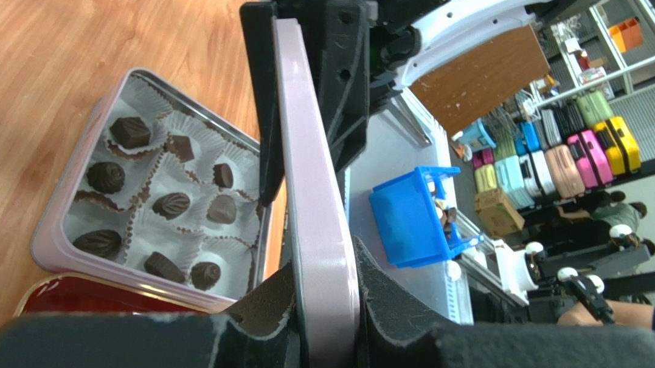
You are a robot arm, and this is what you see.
Camera-to-point x=568, y=201 range? Use a full sentence. Answer: The estimated depth of point x=568, y=201 from the camera is 403 cm.
In this picture, how far from the camera is point x=96, y=364? Use a full sentence. Answer: Seen from the camera, point x=96, y=364 lies at a depth of 3 cm.
Distance from camera: which is greater, point x=448, y=83 or point x=478, y=174? Use a full sentence. Answer: Comparing point x=448, y=83 with point x=478, y=174, the object at greater depth is point x=478, y=174.
Is point x=556, y=0 more remote from the camera than point x=568, y=68? Yes or no? Answer: No
Give me the range from the camera to point x=400, y=280. Use a full sentence. Answer: The camera is separated from point x=400, y=280 by 69 cm.
